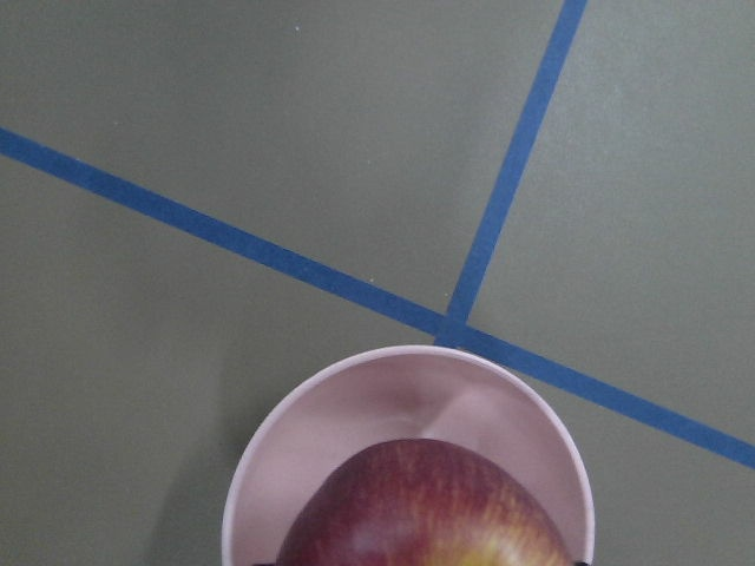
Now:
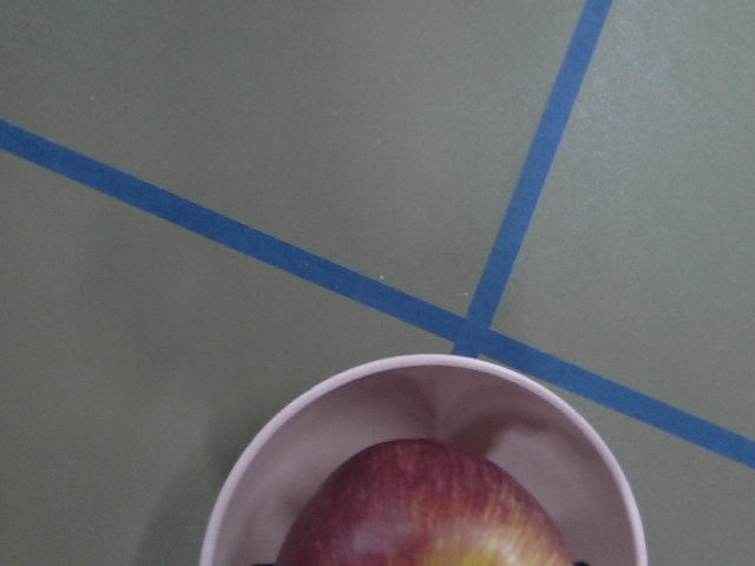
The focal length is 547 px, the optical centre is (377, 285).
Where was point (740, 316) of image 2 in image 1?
[682, 313]
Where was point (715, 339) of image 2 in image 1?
[660, 333]
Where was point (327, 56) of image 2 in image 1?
[323, 86]
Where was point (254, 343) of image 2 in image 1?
[260, 338]
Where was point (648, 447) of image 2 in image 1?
[603, 427]
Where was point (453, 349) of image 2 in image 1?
[434, 342]
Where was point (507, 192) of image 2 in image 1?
[481, 206]
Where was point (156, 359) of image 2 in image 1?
[173, 352]
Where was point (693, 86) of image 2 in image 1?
[641, 114]
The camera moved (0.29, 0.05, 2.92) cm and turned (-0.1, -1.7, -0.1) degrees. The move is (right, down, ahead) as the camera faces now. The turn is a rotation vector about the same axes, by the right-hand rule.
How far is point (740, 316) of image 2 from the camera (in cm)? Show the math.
In image 1: (682, 313)
Lens distortion: small
Corrected for the turn = (682, 313) rotated by (0.1, 1.7, 0.1) degrees = (704, 313)
Shift in x = 704 − 740 = -36 px
Pixels from centre = 704 − 377 = 327 px
Depth = (focal length × move right − pixels from centre × move ahead) / shift = (547 × 0.29 − 327 × 2.92) / (-36) = (158.63 − 954.84) / (-36) = -796.21 / (-36) = 22.1 cm
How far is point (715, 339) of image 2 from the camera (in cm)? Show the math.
In image 1: (660, 333)
Lens distortion: small
Corrected for the turn = (660, 333) rotated by (0.1, 1.7, 0.1) degrees = (681, 333)
Shift in x = 681 − 715 = -34 px
Pixels from centre = 681 − 377 = 304 px
Depth = (focal length × move right − pixels from centre × move ahead) / shift = (547 × 0.29 − 304 × 2.92) / (-34) = (158.63 − 887.68) / (-34) = -729.05 / (-34) = 21.4 cm
